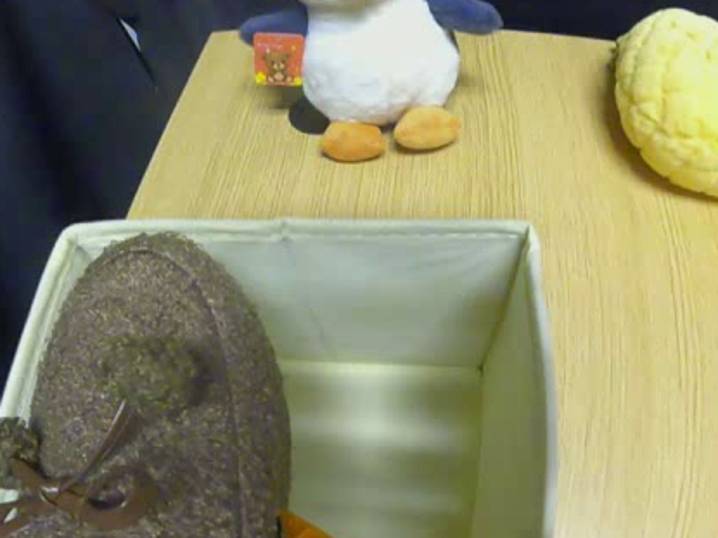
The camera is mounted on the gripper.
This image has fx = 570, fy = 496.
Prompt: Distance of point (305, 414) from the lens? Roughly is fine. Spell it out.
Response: three hundred thirty-two millimetres

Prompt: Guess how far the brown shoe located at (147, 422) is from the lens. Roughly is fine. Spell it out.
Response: one hundred nineteen millimetres

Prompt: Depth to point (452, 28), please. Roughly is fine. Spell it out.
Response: three hundred ninety millimetres

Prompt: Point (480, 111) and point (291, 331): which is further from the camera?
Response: point (480, 111)

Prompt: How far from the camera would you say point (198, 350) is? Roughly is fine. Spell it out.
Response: one hundred thirty-three millimetres

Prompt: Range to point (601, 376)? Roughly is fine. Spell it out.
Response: three hundred forty-four millimetres

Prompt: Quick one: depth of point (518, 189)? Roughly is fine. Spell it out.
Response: four hundred thirty-one millimetres

